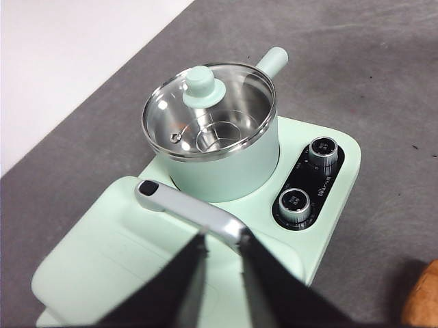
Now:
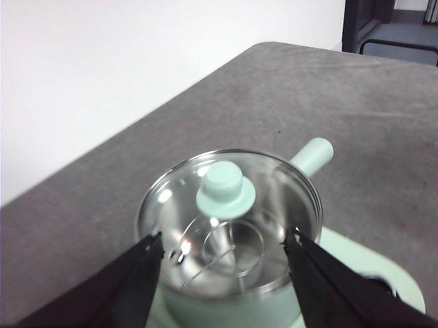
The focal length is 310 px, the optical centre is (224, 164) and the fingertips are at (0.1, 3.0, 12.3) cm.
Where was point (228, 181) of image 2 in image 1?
[203, 77]
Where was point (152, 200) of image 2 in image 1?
[153, 106]
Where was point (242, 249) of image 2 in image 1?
[225, 140]
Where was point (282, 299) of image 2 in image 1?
[254, 151]
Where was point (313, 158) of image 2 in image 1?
[272, 64]
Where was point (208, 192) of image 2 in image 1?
[190, 90]
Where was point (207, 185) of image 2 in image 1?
[188, 84]
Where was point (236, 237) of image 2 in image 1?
[220, 134]
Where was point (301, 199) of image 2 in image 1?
[261, 91]
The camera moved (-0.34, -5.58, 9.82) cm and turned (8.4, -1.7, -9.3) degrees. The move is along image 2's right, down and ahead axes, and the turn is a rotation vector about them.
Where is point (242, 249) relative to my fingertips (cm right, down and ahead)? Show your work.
Match in image 1: (225, 140)
Lens distortion: small
With the camera's turn undone = (225, 140) rotated by (-8.4, 1.7, 9.3) degrees = (234, 187)
Shift in y = 187 - 249 = -62 px
Pixels from centre = 187 - 164 = 23 px
Depth = (focal length × move down - pixels from centre × move ahead) / shift = (310 × (-5.58) - 23 × 9.82) / (-62) = (-1729.8 - 225.86) / (-62) = -1955.66 / (-62) = 31.5 cm
Right of the camera = (x - centre x) × depth / focal length = (242 - 224) × 31.5 / 310 = 1.8 cm
Down from the camera = (y - centre y) × depth / focal length = (249 - 164) × 31.5 / 310 = 8.6 cm
Offset = (right, down, depth) - fingertips = (1.8, 8.6, 31.5) - (0.1, 3.0, 12.3) = (1.7, 5.6, 19.2) cm
Between the fingers? no
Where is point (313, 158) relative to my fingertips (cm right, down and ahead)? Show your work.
Match in image 1: (272, 64)
Lens distortion: small
With the camera's turn undone = (272, 64) rotated by (-8.4, 1.7, 9.3) degrees = (291, 121)
Shift in y = 121 - 158 = -37 px
Pixels from centre = 121 - 164 = -43 px
Depth = (focal length × move down - pixels from centre × move ahead) / shift = (310 × (-5.58) - (-43) × 9.82) / (-37) = (-1729.8 - (-422.26)) / (-37) = -1307.54 / (-37) = 35.3 cm
Right of the camera = (x - centre x) × depth / focal length = (313 - 224) × 35.3 / 310 = 10.1 cm
Down from the camera = (y - centre y) × depth / focal length = (158 - 164) × 35.3 / 310 = -0.7 cm
Offset = (right, down, depth) - fingertips = (10.1, -0.7, 35.3) - (0.1, 3.0, 12.3) = (10.0, -3.7, 23.0) cm
Between the fingers? no
